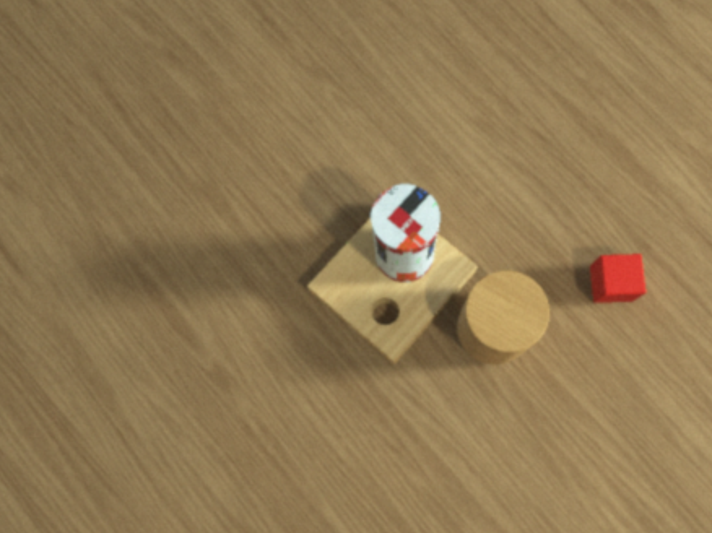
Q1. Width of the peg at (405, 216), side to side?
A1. 36 millimetres

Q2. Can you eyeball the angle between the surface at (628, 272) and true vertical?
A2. 90°

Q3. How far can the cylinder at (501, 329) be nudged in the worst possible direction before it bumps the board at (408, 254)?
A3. 9 millimetres

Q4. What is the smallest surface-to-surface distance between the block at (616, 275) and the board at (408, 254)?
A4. 74 millimetres

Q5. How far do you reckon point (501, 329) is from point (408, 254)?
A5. 66 millimetres

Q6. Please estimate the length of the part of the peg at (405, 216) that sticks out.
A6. 70 millimetres

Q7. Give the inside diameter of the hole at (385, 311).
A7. 17 millimetres

